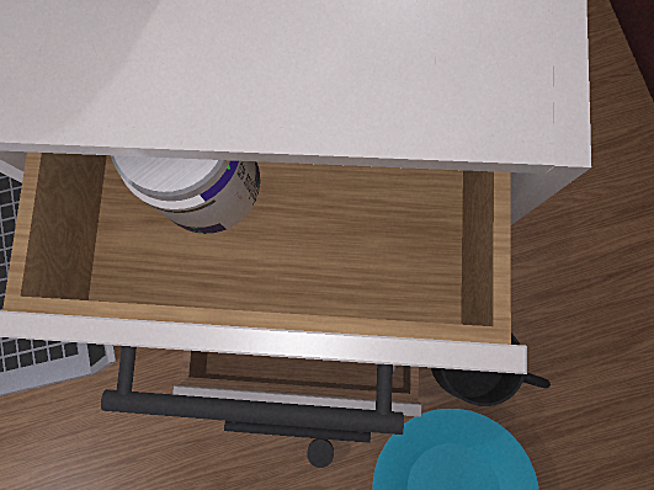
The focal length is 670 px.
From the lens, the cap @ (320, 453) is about 0.783 m away.
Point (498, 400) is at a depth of 0.721 m.
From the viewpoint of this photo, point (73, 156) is 0.379 m away.
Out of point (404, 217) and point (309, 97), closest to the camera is point (309, 97).
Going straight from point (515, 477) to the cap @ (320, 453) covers 0.218 m.
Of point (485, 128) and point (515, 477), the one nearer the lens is point (485, 128).
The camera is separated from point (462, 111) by 0.297 m.
